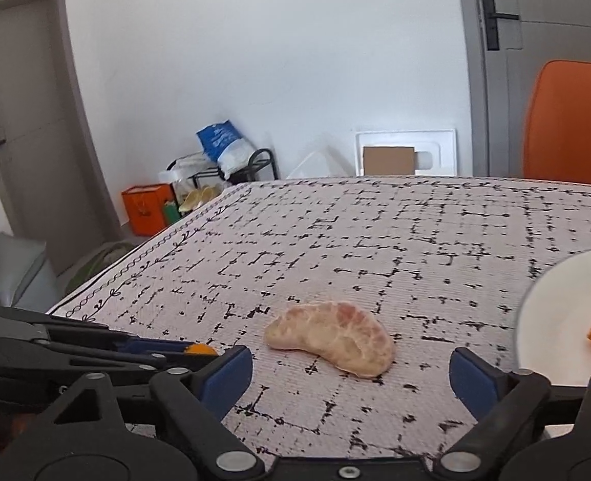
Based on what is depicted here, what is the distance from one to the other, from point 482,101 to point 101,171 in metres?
2.453

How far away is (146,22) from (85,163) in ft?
3.471

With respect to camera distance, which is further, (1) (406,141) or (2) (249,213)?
(1) (406,141)

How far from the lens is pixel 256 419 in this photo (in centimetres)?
19.8

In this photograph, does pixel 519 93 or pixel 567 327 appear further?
pixel 519 93

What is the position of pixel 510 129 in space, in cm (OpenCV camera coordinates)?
(88.7, -48.1, 137.7)

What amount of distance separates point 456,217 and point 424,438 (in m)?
0.247

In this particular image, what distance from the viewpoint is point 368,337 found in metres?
0.217

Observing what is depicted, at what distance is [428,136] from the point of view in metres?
1.567

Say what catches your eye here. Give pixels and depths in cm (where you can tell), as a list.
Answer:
- pomelo segment (335, 339): 22.7 cm
- white plate (568, 291): 18.5 cm
- small orange (199, 349)

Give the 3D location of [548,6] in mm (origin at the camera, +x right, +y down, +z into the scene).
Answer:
(955, -960, 1057)

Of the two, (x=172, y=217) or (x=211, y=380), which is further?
(x=172, y=217)

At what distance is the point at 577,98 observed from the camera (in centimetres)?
51.3

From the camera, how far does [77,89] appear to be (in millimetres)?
2192

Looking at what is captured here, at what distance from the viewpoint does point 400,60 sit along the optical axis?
1483 millimetres

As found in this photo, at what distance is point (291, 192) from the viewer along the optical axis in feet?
1.707

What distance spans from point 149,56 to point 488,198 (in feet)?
7.474

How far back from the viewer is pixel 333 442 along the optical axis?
0.570 feet
